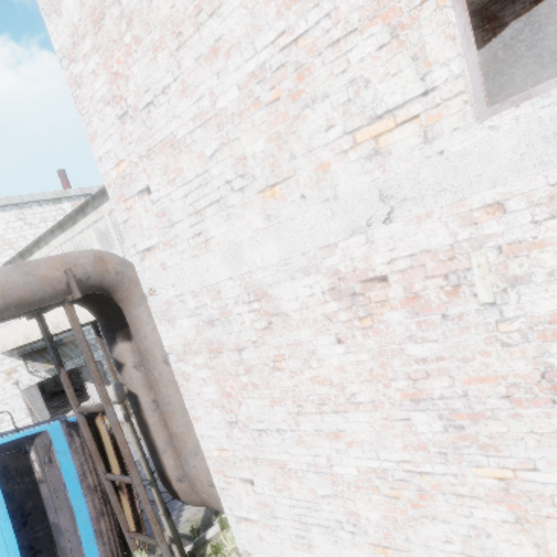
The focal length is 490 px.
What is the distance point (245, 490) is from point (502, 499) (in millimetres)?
3024

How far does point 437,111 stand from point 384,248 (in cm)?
94

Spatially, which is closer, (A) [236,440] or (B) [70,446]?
(A) [236,440]

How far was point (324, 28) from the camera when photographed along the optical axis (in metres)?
3.72

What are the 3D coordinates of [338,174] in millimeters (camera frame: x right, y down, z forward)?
(440, -748, 3880)

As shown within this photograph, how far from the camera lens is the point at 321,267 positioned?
4154mm

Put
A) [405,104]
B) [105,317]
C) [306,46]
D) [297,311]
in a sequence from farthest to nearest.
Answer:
[105,317], [297,311], [306,46], [405,104]

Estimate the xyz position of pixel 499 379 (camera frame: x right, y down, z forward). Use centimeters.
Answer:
(153, 72, 342)

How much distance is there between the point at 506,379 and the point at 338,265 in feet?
4.91

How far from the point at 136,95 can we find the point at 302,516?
15.5ft

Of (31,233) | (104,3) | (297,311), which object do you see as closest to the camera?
(297,311)

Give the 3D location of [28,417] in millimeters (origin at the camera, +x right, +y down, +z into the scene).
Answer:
(-11909, 6622, 21675)

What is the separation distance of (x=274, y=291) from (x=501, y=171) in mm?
2083

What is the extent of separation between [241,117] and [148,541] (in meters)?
5.73

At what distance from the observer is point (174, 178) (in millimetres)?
5048

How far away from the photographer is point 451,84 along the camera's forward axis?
327 centimetres

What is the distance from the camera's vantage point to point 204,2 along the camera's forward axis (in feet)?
14.2

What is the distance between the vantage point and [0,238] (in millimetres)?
22998

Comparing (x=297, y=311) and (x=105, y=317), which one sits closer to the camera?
(x=297, y=311)

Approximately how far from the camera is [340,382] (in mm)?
4297

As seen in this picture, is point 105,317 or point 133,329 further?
point 105,317

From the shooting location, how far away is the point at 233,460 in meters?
5.56

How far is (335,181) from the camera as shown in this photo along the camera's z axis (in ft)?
12.8
